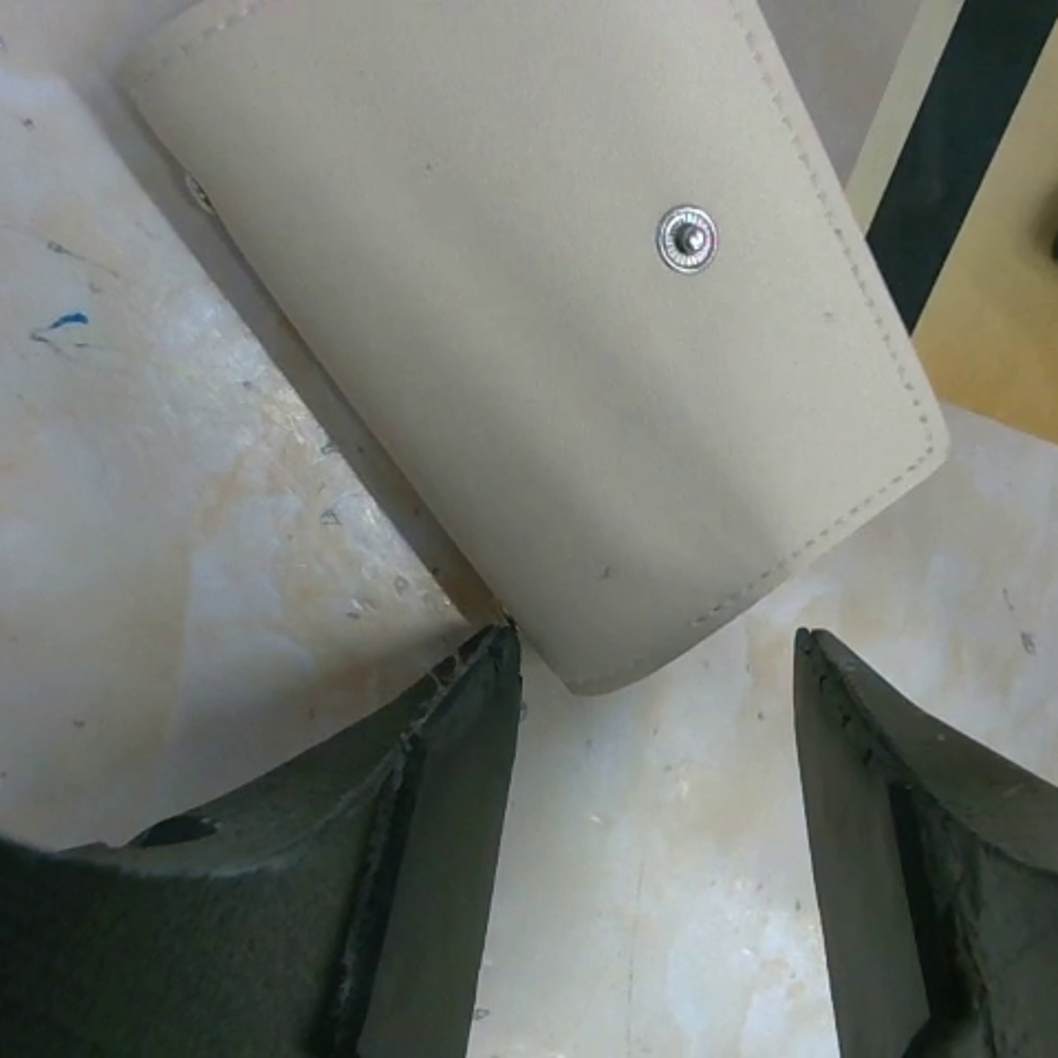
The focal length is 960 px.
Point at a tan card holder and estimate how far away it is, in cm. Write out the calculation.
Position in the image: (649, 408)
Endpoints: (346, 396), (787, 78)
Apparent span = sqrt((787 - 346)^2 + (396 - 78)^2) = 544 px
Real span ≈ 7.4 cm
Distance from the camera = focal length * real span / apparent span = 960 * 7.4 / 544 = 13.1 cm
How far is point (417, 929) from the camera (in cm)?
9.1
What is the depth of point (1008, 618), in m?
0.236
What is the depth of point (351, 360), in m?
0.128
